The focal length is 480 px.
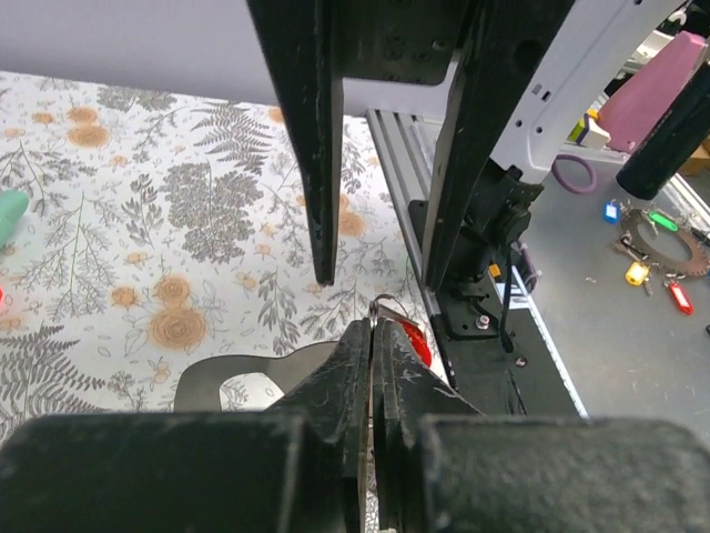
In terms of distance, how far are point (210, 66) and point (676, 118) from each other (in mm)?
665

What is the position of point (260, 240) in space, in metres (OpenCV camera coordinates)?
(-0.097, -0.027, 0.503)

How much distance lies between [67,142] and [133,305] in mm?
239

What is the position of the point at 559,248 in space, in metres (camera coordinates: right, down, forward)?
(0.269, -0.024, 0.609)

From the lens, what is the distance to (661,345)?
0.530m

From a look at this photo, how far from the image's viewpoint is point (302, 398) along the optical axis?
0.084 m

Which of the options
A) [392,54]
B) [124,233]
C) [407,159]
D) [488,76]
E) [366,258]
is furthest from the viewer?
[407,159]

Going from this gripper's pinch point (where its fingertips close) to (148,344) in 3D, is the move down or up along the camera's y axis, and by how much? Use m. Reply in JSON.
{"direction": "down", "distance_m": 0.043}

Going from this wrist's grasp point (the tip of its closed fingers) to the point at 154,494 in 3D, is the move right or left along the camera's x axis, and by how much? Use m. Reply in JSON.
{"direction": "left", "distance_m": 0.020}

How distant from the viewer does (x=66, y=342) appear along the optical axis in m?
0.384

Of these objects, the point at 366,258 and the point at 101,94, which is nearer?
the point at 366,258

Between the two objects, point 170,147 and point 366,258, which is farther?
point 170,147

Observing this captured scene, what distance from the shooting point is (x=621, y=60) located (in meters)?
0.355

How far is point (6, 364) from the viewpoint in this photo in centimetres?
36.3

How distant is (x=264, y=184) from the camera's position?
0.561 m

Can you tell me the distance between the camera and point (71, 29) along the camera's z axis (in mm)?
594

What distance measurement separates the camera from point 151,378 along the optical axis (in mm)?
380

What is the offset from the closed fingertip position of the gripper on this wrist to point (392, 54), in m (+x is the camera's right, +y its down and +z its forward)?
(0.005, -0.091, 0.010)

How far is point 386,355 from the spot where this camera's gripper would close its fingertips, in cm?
4.1

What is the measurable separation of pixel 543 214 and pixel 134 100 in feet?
1.824

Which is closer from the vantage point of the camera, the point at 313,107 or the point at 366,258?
the point at 313,107

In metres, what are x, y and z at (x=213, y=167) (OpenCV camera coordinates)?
(-0.162, -0.115, 0.563)

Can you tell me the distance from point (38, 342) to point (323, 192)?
13.55 inches

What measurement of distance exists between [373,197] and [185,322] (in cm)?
27.6

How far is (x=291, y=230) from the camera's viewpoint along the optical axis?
1.716ft

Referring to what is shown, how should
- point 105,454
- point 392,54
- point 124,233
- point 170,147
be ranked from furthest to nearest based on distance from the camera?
1. point 170,147
2. point 124,233
3. point 392,54
4. point 105,454

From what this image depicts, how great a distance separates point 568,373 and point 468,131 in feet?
1.369
